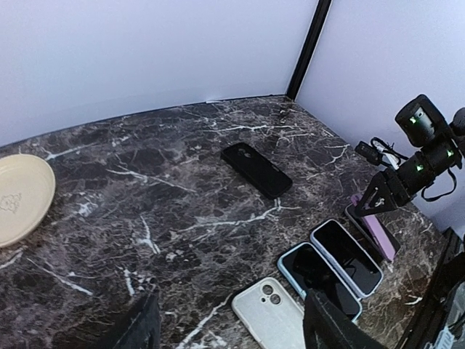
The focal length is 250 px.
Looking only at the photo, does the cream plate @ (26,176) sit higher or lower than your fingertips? In the photo, the cream plate @ (26,176) appears higher than the fingertips.
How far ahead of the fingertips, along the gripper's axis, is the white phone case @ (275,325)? Looks like 0.118 meters.
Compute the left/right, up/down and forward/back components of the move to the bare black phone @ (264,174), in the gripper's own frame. Using the gripper's own axes, the move from the fingertips to the bare black phone @ (264,174) is 0.070 meters to the right, 0.111 meters down and 0.388 meters forward.
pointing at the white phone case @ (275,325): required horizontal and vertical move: Shift 0.061 meters to the right and 0.209 meters down.
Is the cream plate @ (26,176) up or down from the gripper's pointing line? To aim directly at the cream plate @ (26,176), the end effector must shift, in its own frame, down.
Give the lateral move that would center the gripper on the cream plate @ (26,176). 0.363 meters to the left, roughly.
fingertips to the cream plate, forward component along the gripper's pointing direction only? Estimated 0.253 meters.
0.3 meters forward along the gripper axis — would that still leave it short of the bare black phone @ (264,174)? yes
